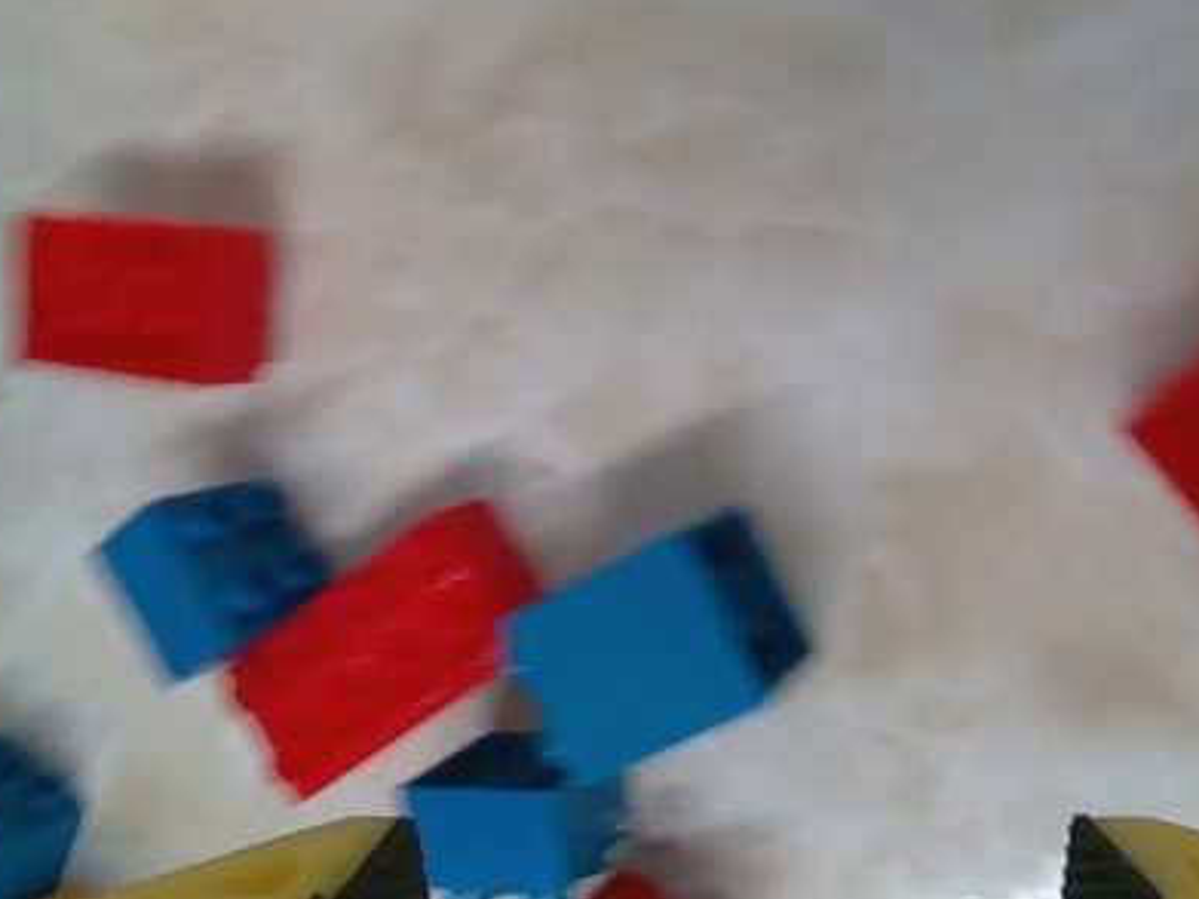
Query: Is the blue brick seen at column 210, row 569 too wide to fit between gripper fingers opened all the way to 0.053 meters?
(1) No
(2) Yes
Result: (1)
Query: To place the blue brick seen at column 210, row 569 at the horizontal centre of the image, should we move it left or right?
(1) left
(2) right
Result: (2)
